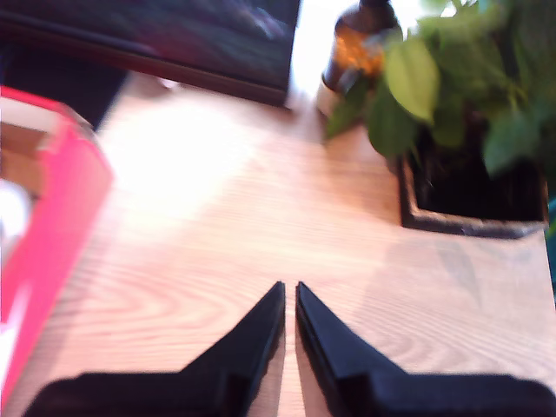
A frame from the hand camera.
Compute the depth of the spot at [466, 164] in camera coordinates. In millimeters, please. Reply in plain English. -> Along the camera's viewing axis, the spot at [466, 164] is 387 millimeters out.
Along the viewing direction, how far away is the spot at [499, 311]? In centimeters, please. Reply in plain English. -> The distance between the lens and the spot at [499, 311] is 34.5 centimeters.
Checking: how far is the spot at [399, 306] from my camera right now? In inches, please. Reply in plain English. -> From the viewpoint of this photo, the spot at [399, 306] is 13.5 inches away.
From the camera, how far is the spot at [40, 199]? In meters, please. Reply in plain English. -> Measured from the camera, the spot at [40, 199] is 0.272 meters away.
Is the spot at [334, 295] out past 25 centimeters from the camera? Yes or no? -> yes
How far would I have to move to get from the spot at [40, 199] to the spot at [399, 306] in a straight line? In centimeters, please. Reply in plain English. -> The distance separating the spot at [40, 199] and the spot at [399, 306] is roughly 29.0 centimeters.
